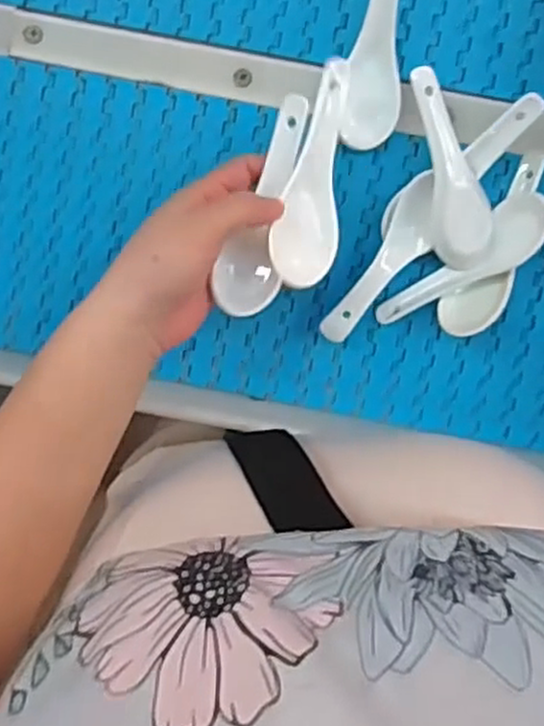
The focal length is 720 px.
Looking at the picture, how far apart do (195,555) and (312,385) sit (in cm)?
21.8

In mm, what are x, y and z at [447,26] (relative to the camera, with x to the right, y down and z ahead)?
(108, -207, 406)

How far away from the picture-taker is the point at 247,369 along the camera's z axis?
0.49 metres

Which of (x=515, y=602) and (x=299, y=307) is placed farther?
(x=299, y=307)

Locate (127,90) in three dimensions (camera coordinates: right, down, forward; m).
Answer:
(-0.092, -0.174, 0.435)

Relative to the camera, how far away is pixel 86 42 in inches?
16.80

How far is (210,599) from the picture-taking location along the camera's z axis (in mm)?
261

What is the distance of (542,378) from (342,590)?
0.27 m

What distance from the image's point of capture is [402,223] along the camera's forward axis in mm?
430

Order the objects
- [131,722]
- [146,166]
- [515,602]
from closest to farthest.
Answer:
[131,722]
[515,602]
[146,166]

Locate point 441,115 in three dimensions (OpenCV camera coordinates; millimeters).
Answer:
(102, -148, 404)

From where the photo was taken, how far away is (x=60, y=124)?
0.44m

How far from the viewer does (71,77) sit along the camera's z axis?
43.5cm

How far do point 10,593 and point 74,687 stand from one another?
4.97 inches

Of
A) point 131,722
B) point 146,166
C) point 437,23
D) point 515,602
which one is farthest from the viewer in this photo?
point 146,166

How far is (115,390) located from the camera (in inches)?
15.12

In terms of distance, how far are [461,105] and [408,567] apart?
0.28 meters

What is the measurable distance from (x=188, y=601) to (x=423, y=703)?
81mm

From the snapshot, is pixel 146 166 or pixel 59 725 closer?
pixel 59 725

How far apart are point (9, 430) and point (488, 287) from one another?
0.28 m

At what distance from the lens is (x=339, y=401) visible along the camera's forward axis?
0.49 metres

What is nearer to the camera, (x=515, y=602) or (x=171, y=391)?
(x=515, y=602)

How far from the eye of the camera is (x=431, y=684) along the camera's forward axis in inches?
9.14
